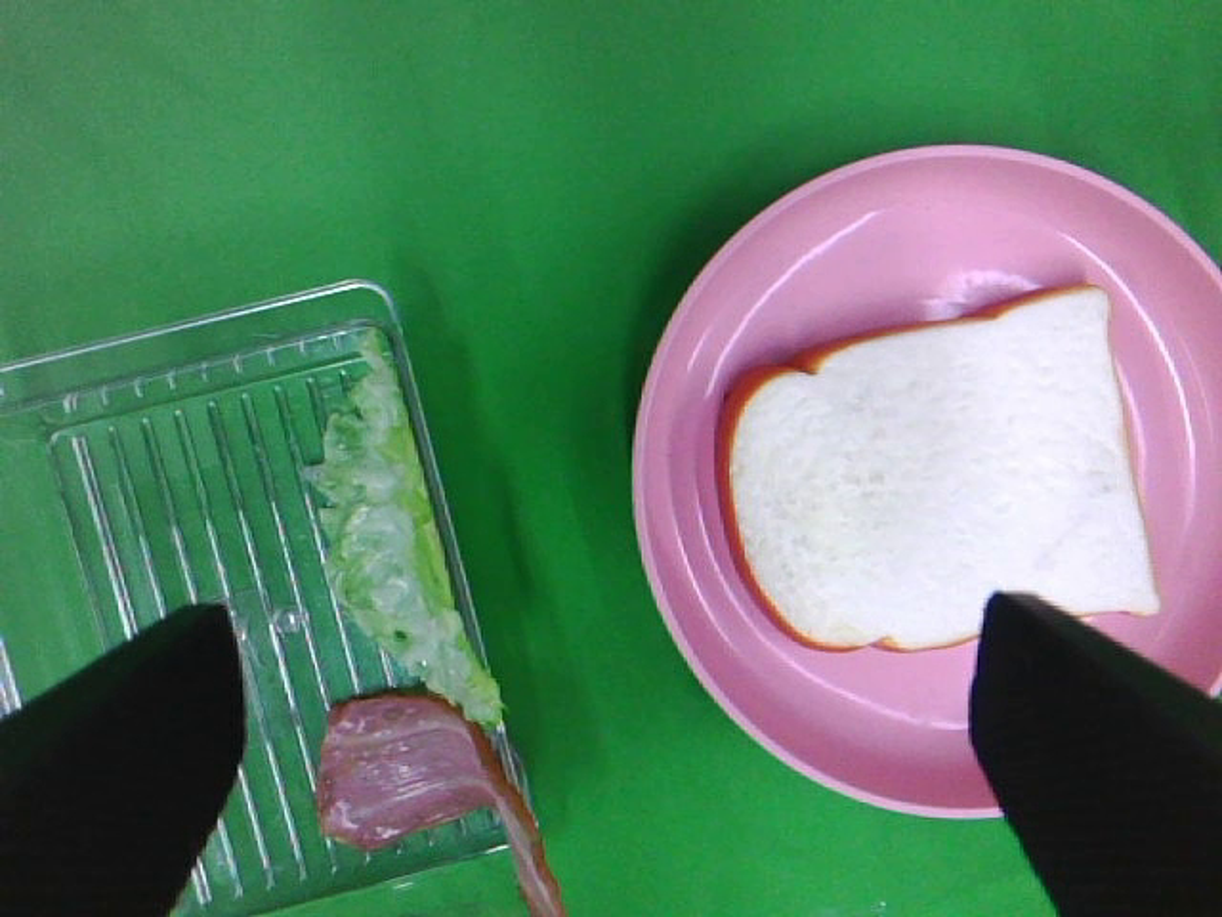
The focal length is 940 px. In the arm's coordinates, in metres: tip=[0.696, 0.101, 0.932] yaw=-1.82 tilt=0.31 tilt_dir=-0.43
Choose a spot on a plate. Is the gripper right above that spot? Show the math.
Plate: pixel (923, 234)
Spot straight below the gripper: (561, 476)
Error right in the picture ≈ 0.119 m
Error up in the picture ≈ 0.084 m
Picture right, in the arm's axes = (cos(yaw), sin(yaw)) = (cos(-1.82), sin(-1.82)) = (-0.247, -0.969)
Picture up, in the arm's axes = (-sin(yaw), cos(yaw)) = (0.969, -0.247)
Move = error right × picture right + error up × picture up = 0.119 × (-0.247, -0.969) + 0.084 × (0.969, -0.247) = (0.052, -0.136) m
New position = tip + move = (0.696, 0.101) + (0.052, -0.136) = (0.748, -0.035) m
Distance to move = √(0.052² + (-0.136)²) = 0.146 m
Lined up (within 0.02 m)? 0.146 ≥ 0.02, so no
